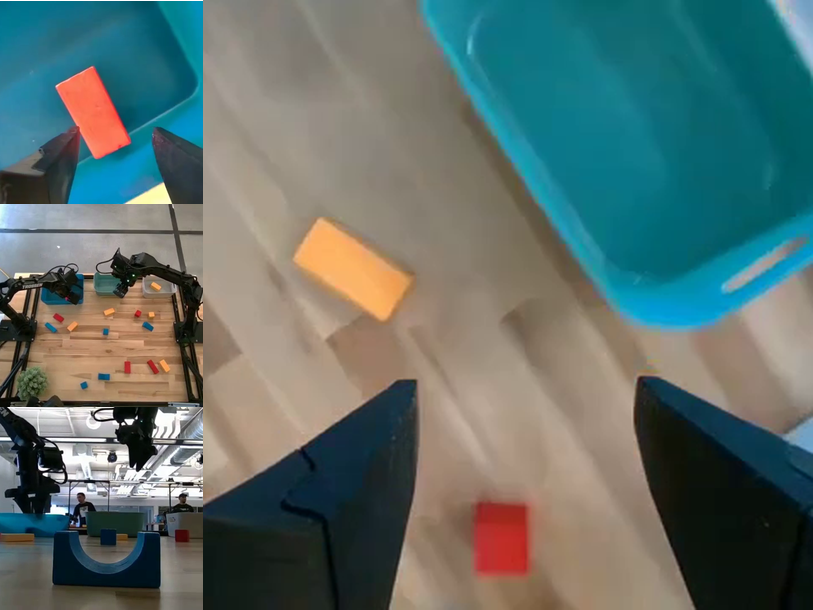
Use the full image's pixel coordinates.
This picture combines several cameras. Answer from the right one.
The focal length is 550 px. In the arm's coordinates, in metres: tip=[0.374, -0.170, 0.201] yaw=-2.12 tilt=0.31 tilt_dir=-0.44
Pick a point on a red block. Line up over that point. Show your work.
Red block: pixel (501, 538)
Spot straight below the gripper: (510, 319)
Gap right in the image ≈ -0.005 m
Gap up in the image ≈ -0.119 m
Image right, in the arm's axes = (cos(yaw), sin(yaw)) = (cos(-2.12), sin(-2.12)) = (-0.522, -0.853)
Image up, in the arm's axes = (-sin(yaw), cos(yaw)) = (0.853, -0.522)
Move = gap right * image right + gap up * image up = -0.005 * (-0.522, -0.853) + (-0.119) * (0.853, -0.522) = (-0.099, 0.066) m
Target = tip + move = (0.374, -0.170) + (-0.099, 0.066) = (0.275, -0.104) m
Distance to move = sqrt((-0.099)^2 + 0.066^2) = 0.119 m
Already lined up (within 0.02 m)? 0.119 >= 0.02, so no
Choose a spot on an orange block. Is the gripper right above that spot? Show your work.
Orange block: pixel (353, 268)
Spot straight below the gripper: (510, 319)
Gap right in the image ≈ -0.087 m
Gap up in the image ≈ 0.029 m
Image right, in the arm's axes = (cos(yaw), sin(yaw)) = (cos(-2.12), sin(-2.12)) = (-0.522, -0.853)
Image up, in the arm's axes = (-sin(yaw), cos(yaw)) = (0.853, -0.522)
Move = gap right * image right + gap up * image up = -0.087 * (-0.522, -0.853) + 0.029 * (0.853, -0.522) = (0.070, 0.059) m
Target = tip + move = (0.374, -0.170) + (0.070, 0.059) = (0.444, -0.111) m
Distance to move = sqrt(0.070^2 + 0.059^2) = 0.092 m
Lined up (within 0.02 m)? 0.092 >= 0.02, so no
